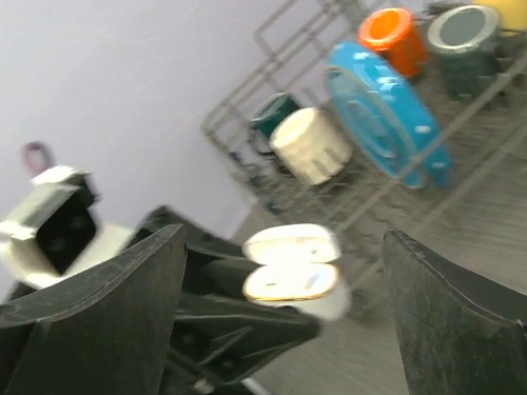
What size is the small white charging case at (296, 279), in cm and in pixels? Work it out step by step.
Real size ≈ 4.3 cm
Opposite edges: (295, 224), (297, 309)
Size in the image = √((297 − 295)² + (309 − 224)²) = 85 px
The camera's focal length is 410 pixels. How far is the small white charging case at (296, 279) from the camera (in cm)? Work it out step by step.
Distance = focal length × real size ÷ size in the image = 410 × 4.3 ÷ 85 = 20.7 cm
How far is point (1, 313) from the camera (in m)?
0.07
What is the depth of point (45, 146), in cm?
60.6
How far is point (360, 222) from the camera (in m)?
0.58
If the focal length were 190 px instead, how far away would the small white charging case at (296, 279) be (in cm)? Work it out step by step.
Distance = focal length × real size ÷ size in the image = 190 × 4.3 ÷ 85 = 9.6 cm
